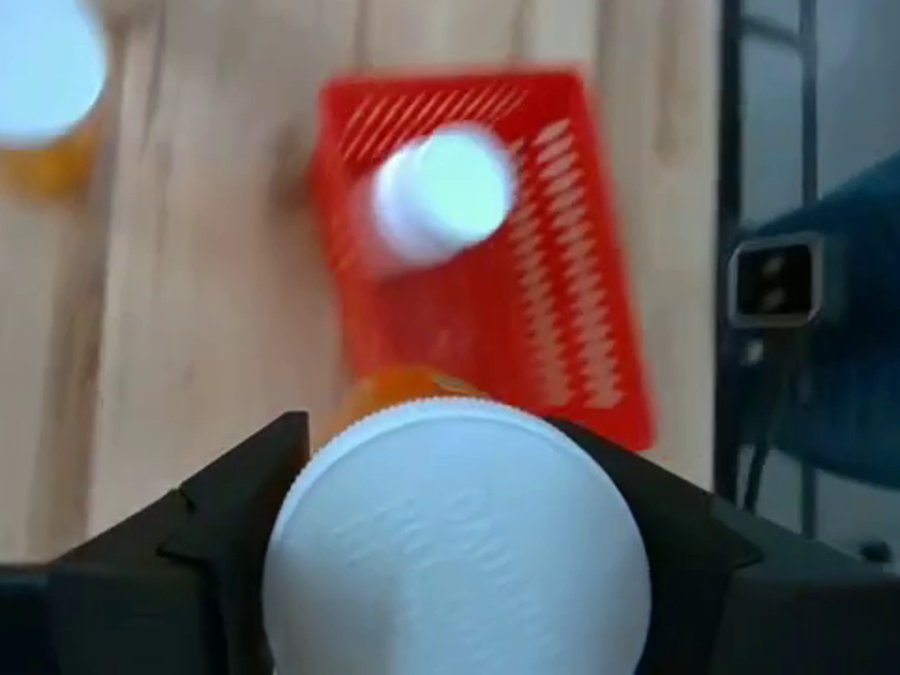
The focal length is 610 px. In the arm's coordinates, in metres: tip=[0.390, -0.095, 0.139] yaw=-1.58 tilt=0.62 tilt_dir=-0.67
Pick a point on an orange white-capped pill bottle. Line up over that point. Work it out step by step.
Orange white-capped pill bottle: at (458, 544)
Going straight down, the gripper lands at: (262, 434)
Offset right in the image ≈ -0.018 m (measured parallel to the ground, though from here the point appears right of the landing spot)
Offset up in the image ≈ -0.008 m
Image right, in the arm's axes = (cos(yaw), sin(yaw)) = (cos(-1.58), sin(-1.58)) = (-0.009, -1.000)
Image up, in the arm's axes = (-sin(yaw), cos(yaw)) = (1.000, -0.009)
Move = offset right × image right + offset up × image up = -0.018 × (-0.009, -1.000) + (-0.008) × (1.000, -0.009) = (-0.008, 0.018) m
New position = tip + move = (0.390, -0.095) + (-0.008, 0.018) = (0.382, -0.077) m
Distance to move = √((-0.008)² + 0.018²) = 0.01970 m
Lined up before the move (within 0.02 m)? 0.01970 < 0.02, so yes
